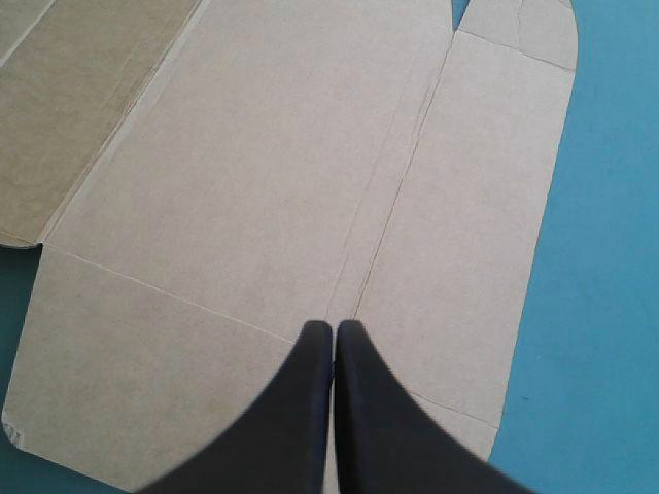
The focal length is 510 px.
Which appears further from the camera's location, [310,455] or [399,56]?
[399,56]

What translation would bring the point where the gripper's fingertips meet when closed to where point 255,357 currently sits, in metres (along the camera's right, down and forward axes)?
(-0.043, 0.045, 0.169)

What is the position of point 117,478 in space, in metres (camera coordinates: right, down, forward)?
(-0.107, 0.130, 0.262)

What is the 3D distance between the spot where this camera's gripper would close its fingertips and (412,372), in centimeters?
19.2

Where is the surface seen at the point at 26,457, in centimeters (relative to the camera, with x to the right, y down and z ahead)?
(-15.4, 12.0, 26.2)

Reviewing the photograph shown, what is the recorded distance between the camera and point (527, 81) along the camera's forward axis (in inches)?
15.42

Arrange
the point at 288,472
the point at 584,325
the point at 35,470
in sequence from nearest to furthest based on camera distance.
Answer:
1. the point at 288,472
2. the point at 35,470
3. the point at 584,325

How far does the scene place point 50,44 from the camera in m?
0.351

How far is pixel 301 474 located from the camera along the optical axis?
0.204 feet

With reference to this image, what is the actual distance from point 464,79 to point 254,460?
14.38 inches

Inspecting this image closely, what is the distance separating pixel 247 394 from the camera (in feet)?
0.932

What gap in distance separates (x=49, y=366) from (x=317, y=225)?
0.169 m

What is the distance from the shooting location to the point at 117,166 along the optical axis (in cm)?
32.4

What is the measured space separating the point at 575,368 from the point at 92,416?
27.9cm

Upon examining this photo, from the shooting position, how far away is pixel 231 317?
29.8cm

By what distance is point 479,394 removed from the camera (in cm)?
30.0

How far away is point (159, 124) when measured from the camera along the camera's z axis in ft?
1.111

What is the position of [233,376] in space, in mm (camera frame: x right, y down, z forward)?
(-53, 86, 286)

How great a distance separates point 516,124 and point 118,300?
29.5cm

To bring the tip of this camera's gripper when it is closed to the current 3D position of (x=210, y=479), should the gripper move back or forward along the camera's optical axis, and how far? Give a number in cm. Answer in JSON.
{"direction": "back", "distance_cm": 6.2}

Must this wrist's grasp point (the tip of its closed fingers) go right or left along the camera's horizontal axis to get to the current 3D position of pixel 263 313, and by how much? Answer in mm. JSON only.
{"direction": "left", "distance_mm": 40}

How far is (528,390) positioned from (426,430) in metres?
0.262

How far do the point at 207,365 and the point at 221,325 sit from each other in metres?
0.023

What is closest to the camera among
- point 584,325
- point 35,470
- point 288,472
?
point 288,472

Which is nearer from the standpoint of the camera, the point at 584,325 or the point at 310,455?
the point at 310,455

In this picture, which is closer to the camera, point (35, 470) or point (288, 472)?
point (288, 472)

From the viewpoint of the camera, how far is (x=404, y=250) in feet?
1.074
